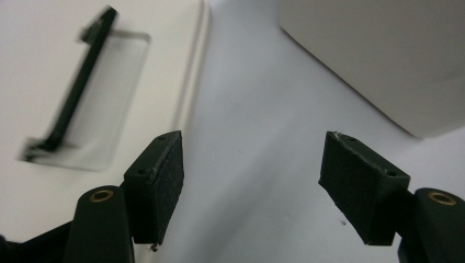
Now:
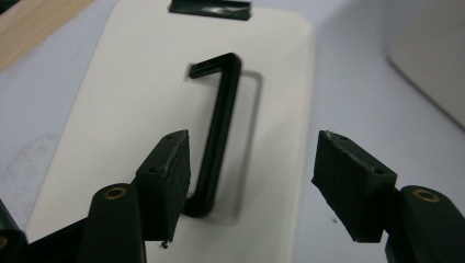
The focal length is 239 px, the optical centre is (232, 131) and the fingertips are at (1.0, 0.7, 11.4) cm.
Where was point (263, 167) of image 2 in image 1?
[140, 127]
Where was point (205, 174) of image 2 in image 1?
[62, 125]
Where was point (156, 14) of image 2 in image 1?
out of view
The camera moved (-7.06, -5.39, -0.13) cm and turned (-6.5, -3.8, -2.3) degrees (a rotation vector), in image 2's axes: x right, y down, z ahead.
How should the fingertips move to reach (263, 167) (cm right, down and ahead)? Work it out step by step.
Match in image 1: (140, 127)
Lens distortion: small
With the camera's turn undone = (140, 127) rotated by (6.5, 3.8, 2.3) degrees = (158, 97)
Parallax in x = 158 - 263 = -105 px
Pixels from centre = 158 - 232 = -74 px
Depth = (focal length * move right - pixels from centre * move ahead) / parallax = (239 * (-7.06) - (-74) * (-0.13)) / (-105) = (-1687.34 - 9.62) / (-105) = -1696.96 / (-105) = 16.2 cm
Right of the camera = (x - centre x) * depth / focal length = (263 - 232) * 16.2 / 239 = 2.1 cm
Down from the camera = (y - centre y) * depth / focal length = (167 - 131) * 16.2 / 239 = 2.4 cm
From the fingertips = (right, down, depth) - fingertips = (2.1, 2.4, 16.2) - (1.0, 0.7, 11.4) = (1.1, 1.7, 4.8) cm
Is that point where the fingertips would close? no
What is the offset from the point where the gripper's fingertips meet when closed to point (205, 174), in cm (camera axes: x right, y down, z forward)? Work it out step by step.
Match in image 1: (62, 125)
Lens distortion: small
With the camera's turn undone = (62, 125) rotated by (6.5, 3.8, 2.3) degrees = (84, 92)
Parallax in x = 84 - 205 = -121 px
Pixels from centre = 84 - 232 = -148 px
Depth = (focal length * move right - pixels from centre * move ahead) / parallax = (239 * (-7.06) - (-148) * (-0.13)) / (-121) = (-1687.34 - 19.24) / (-121) = -1706.58 / (-121) = 14.1 cm
Right of the camera = (x - centre x) * depth / focal length = (205 - 232) * 14.1 / 239 = -1.6 cm
Down from the camera = (y - centre y) * depth / focal length = (174 - 131) * 14.1 / 239 = 2.5 cm
From the fingertips = (right, down, depth) - fingertips = (-1.6, 2.5, 14.1) - (1.0, 0.7, 11.4) = (-2.6, 1.8, 2.7) cm
Is that point where the fingertips would close? no
